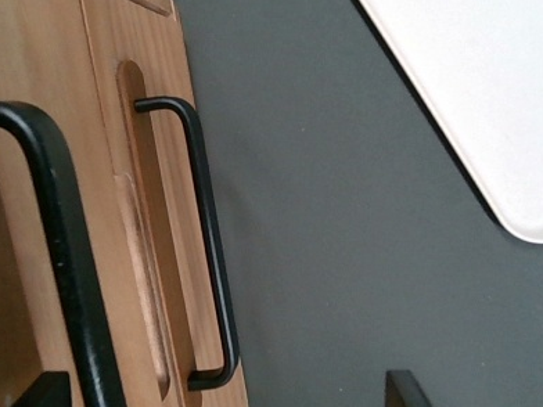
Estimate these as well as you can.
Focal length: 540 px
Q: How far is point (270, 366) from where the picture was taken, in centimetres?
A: 45.2
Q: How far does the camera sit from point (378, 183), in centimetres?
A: 40.9
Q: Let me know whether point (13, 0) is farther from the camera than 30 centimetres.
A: No
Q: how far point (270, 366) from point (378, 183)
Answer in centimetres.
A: 17.9
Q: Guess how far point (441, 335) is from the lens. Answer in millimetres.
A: 426
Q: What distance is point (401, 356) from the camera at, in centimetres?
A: 43.3
